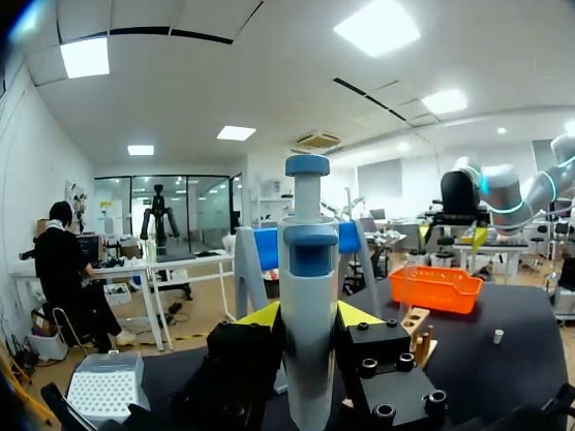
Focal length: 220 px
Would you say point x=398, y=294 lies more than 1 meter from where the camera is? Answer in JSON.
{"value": false}
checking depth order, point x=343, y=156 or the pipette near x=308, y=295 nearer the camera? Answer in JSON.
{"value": "pipette near x=308, y=295"}
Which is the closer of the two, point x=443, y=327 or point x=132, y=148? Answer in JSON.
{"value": "point x=443, y=327"}
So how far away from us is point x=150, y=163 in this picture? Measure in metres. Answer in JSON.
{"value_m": 4.83}
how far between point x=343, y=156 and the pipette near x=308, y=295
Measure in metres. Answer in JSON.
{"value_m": 5.35}
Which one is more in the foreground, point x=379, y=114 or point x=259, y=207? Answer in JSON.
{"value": "point x=379, y=114"}
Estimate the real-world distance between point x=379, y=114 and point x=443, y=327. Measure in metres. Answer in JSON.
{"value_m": 3.41}
